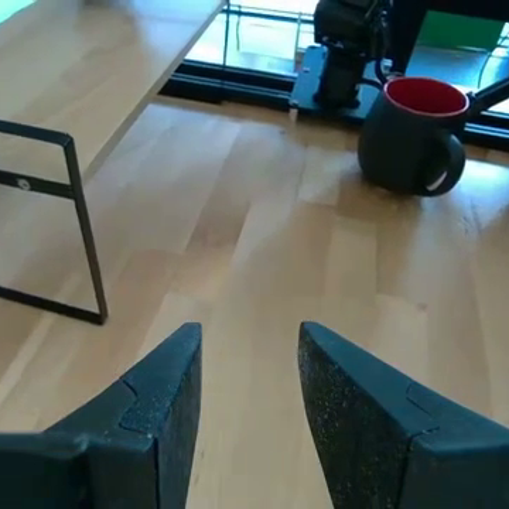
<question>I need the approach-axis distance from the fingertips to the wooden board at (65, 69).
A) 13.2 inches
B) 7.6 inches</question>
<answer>A</answer>
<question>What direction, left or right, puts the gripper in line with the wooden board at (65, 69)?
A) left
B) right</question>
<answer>A</answer>
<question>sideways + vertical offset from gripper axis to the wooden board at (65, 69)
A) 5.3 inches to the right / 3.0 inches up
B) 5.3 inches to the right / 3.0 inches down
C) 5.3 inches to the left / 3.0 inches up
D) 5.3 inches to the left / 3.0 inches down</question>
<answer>C</answer>
